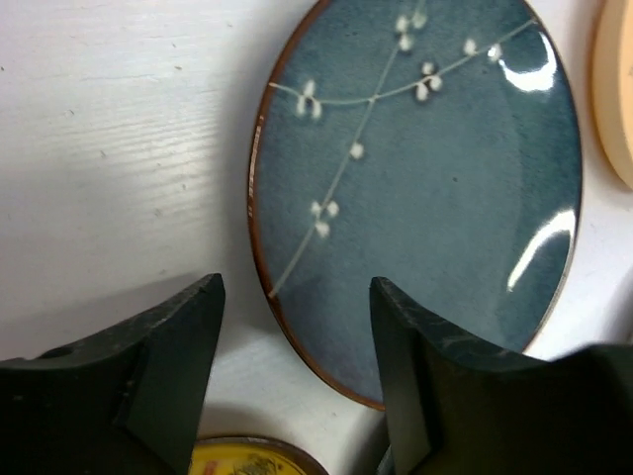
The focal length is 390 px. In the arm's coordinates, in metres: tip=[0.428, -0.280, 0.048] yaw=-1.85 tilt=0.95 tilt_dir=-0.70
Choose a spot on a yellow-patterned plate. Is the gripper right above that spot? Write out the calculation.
Yellow-patterned plate: at (227, 455)
Where the gripper would land: (287, 282)
Gap right in the picture ≈ -0.021 m
Gap up in the picture ≈ -0.074 m
Picture right, in the arm's axes = (cos(yaw), sin(yaw)) = (cos(-1.85), sin(-1.85)) = (-0.276, -0.961)
Picture up, in the arm's axes = (-sin(yaw), cos(yaw)) = (0.961, -0.276)
Move = gap right × picture right + gap up × picture up = -0.021 × (-0.276, -0.961) + (-0.074) × (0.961, -0.276) = (-0.065, 0.041) m
Goal = tip + move = (0.428, -0.280) + (-0.065, 0.041) = (0.363, -0.239) m
Distance to move = √((-0.065)² + 0.041²) = 0.077 m
Lined up (within 0.02 m)? 0.077 ≥ 0.02, so no
